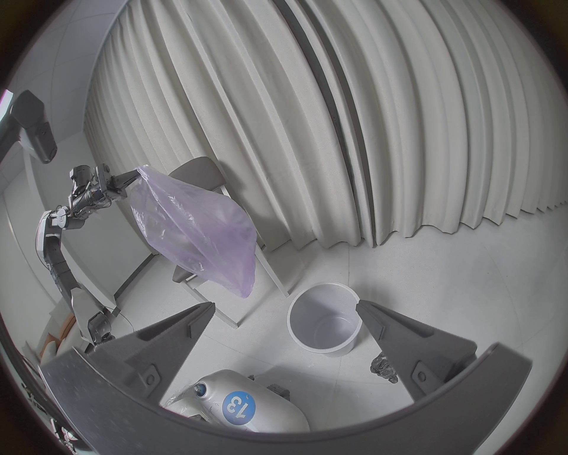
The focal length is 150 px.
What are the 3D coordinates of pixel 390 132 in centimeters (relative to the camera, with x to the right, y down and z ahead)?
(45.6, -40.5, 50.2)

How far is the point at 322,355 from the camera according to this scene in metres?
0.47

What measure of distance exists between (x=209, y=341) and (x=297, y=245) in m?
0.81

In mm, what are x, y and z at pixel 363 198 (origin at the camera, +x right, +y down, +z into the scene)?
(367, -133, 649)

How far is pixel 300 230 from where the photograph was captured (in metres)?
0.99

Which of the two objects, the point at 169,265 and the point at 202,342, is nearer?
the point at 202,342

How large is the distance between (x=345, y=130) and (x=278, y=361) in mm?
972

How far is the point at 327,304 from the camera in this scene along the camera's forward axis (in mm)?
543

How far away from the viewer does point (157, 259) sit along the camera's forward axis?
2.20m

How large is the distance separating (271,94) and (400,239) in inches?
38.78

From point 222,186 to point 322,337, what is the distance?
902 millimetres

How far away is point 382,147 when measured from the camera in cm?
54.0

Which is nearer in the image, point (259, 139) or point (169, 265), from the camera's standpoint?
point (259, 139)

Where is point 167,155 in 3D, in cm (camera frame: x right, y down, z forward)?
(-88.1, -55.2, 92.2)

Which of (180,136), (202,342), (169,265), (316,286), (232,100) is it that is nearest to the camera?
(316,286)

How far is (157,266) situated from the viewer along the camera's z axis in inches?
76.31

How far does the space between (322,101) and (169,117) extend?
1.00 meters

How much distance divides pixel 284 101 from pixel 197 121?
1.937 feet

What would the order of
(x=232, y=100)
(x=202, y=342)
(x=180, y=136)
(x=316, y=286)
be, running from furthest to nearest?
(x=180, y=136) > (x=202, y=342) > (x=232, y=100) > (x=316, y=286)

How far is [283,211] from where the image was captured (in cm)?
88.8

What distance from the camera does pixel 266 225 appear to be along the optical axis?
104.3 centimetres

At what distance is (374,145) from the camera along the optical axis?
0.52 metres

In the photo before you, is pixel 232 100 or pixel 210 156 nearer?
pixel 232 100
